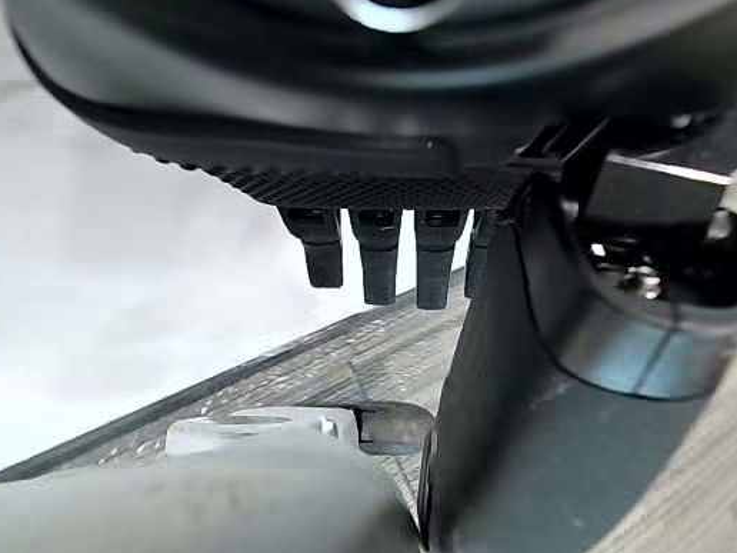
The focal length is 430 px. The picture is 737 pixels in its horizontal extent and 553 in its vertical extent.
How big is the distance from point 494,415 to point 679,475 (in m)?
0.80

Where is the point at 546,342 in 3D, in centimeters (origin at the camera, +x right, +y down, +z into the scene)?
(2.2, 0.8, 5.2)

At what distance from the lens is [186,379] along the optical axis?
0.56m

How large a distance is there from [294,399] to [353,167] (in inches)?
21.99

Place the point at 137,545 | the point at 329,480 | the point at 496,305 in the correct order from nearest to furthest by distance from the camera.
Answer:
the point at 496,305 < the point at 137,545 < the point at 329,480

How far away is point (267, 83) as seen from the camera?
0.06 m

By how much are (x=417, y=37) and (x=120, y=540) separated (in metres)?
0.13

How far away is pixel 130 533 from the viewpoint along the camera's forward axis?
0.372 feet

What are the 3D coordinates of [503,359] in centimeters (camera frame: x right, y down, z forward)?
(1.9, 1.2, 5.9)

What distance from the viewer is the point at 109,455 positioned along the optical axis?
548mm

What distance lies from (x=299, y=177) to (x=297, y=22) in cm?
2.9

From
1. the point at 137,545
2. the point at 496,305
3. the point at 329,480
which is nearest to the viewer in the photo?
the point at 496,305

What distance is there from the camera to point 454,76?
52 mm

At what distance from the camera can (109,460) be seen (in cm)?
54.8

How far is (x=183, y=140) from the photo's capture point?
0.07 meters

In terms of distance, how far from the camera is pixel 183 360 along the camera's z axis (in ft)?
1.69

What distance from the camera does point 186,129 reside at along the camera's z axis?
0.211ft

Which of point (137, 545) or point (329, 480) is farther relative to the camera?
point (329, 480)

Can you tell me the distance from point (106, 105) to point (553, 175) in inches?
2.45

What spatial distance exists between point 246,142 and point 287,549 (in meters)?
0.10

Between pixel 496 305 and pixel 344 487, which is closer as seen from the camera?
pixel 496 305

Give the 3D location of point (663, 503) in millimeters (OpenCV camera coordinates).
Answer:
(456, 352, 624)

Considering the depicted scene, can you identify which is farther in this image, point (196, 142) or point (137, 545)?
point (137, 545)
